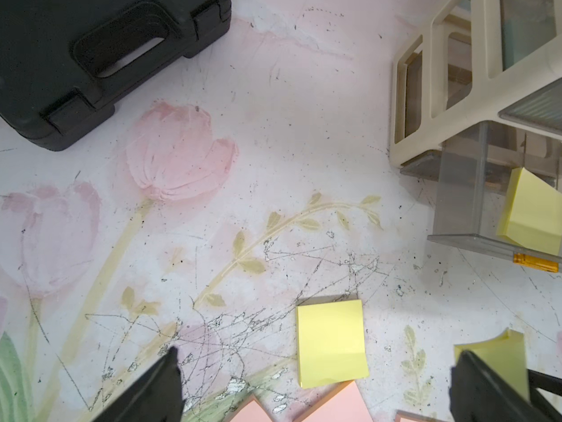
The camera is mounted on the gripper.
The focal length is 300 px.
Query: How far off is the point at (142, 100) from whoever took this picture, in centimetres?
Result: It's about 34.5 cm away.
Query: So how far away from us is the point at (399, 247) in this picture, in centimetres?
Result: Its depth is about 37.2 cm.
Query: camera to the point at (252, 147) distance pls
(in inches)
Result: Maybe 14.1 in.
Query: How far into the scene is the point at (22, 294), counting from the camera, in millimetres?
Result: The depth is 303 mm.
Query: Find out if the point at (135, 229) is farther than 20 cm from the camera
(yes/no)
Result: yes
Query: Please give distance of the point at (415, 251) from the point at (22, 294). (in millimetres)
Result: Close to 412 mm.
